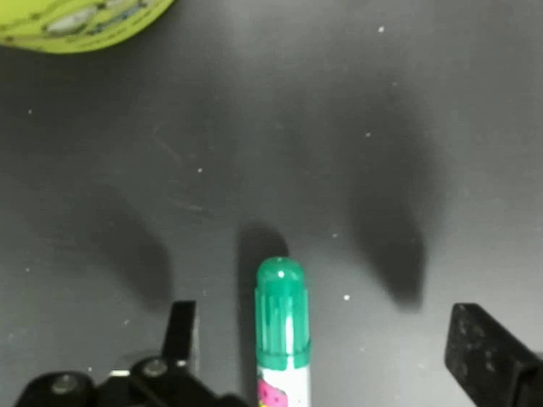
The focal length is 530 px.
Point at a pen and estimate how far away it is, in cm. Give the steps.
Position in the image: (282, 320)
Edges: (255, 352), (310, 350)
Size in pixels = √((310 − 255)² + (352 − 350)²) = 55 px
Physical size ≈ 1.7 cm
Depth = focal length × physical size ÷ size in pixels = 530 × 1.7 ÷ 55 = 16.4 cm
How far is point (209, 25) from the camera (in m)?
0.150
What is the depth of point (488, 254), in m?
0.174
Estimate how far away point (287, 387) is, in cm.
16.7
